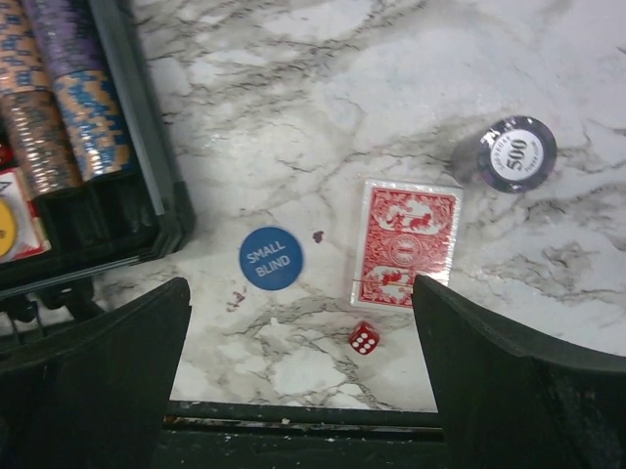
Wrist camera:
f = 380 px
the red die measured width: 2.1 centimetres
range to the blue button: 29.0 centimetres
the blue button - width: 4.9 centimetres
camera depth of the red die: 27.6 centimetres
